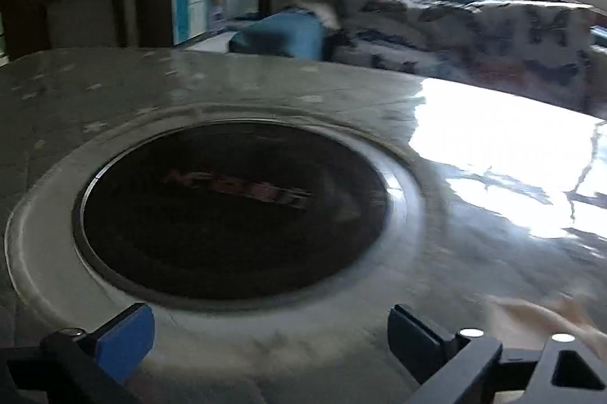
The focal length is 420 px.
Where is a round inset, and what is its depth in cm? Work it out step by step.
Location: (236, 210)
Opposite edges: (75, 210), (389, 210)
Apparent size = 389 - 75 = 314 px
Physical size ≈ 22.9 cm
Depth = focal length * physical size / apparent size = 420 * 22.9 / 314 = 30.6 cm
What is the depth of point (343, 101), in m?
0.459
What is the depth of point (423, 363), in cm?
10.4
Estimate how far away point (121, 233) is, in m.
0.269
